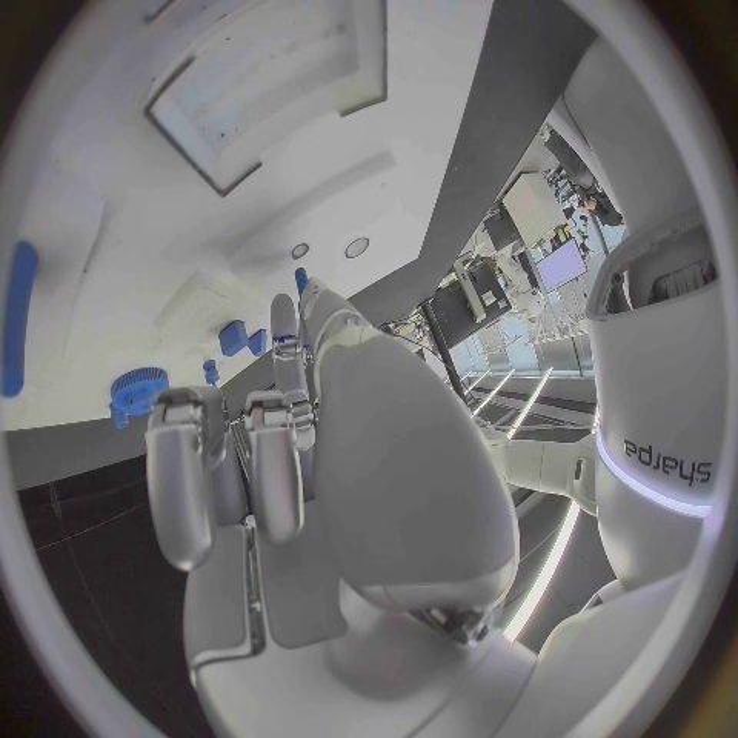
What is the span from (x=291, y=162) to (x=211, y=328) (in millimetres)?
127

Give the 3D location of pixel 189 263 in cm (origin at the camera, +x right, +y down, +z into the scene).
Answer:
(-9.6, -4.7, 8.6)

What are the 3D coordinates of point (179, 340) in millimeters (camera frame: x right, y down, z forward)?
(-149, -19, 130)

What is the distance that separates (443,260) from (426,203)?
0.201m

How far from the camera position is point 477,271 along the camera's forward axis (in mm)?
1245

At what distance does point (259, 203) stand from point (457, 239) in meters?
0.287

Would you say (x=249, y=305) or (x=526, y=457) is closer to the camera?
(x=249, y=305)

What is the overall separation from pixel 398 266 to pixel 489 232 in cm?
227.7

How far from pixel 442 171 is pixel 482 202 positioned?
11.8 cm

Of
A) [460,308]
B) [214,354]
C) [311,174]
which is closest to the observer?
[311,174]

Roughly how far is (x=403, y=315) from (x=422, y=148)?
52.4 cm

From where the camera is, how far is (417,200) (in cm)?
14.8

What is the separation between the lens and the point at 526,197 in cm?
125.2

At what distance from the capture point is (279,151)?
6.5 centimetres

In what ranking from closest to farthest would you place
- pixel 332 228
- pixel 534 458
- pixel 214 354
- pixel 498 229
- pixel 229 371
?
pixel 332 228, pixel 214 354, pixel 229 371, pixel 534 458, pixel 498 229

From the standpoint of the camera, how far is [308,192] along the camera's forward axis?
0.093 m

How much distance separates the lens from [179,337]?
12.7 centimetres

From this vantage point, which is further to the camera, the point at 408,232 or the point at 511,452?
the point at 511,452

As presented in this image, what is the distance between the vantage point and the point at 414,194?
5.48 inches

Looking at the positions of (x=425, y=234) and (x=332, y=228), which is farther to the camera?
(x=425, y=234)

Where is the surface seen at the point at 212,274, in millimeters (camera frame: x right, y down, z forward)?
(-93, -47, 104)

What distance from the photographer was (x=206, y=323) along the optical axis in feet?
0.444

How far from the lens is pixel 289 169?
0.250 ft
